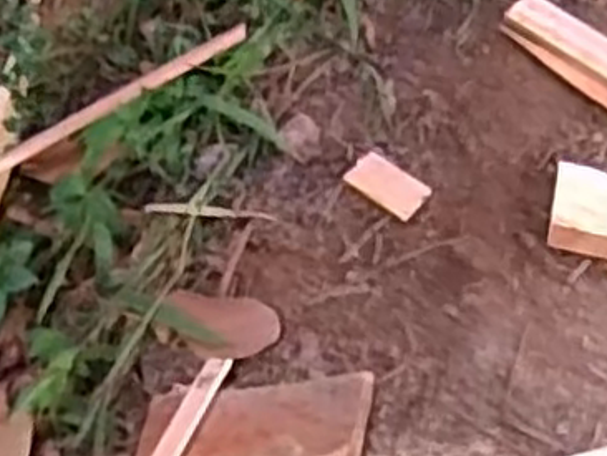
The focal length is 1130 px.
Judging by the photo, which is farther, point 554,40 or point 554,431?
point 554,40

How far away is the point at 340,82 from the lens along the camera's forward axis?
3.394 feet

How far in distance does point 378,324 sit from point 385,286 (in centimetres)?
3.6

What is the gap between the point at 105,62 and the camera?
3.795 ft

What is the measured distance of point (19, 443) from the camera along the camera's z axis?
965 millimetres

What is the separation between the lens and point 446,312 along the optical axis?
2.861 feet

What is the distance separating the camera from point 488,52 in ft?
3.298

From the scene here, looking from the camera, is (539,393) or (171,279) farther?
(171,279)

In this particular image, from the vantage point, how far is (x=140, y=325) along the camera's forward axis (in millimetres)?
958

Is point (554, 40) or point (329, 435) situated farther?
point (554, 40)

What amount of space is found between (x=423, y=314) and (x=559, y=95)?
0.244m

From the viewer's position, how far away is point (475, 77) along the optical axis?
1001mm

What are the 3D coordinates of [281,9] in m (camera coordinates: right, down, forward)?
(-0.021, -0.206, 1.064)

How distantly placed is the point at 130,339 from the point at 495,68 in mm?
394

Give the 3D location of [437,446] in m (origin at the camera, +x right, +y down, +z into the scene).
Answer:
(0.094, 0.155, 0.801)

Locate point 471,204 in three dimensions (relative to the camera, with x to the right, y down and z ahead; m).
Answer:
(0.139, -0.019, 0.930)

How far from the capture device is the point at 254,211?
0.990m

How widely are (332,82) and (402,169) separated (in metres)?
0.120

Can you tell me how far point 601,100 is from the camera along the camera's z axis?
962mm

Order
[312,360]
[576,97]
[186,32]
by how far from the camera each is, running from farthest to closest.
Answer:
[186,32] > [576,97] > [312,360]

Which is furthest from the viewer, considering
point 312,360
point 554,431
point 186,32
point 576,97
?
point 186,32

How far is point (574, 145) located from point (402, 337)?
9.16 inches

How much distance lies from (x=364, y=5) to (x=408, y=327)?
333 millimetres
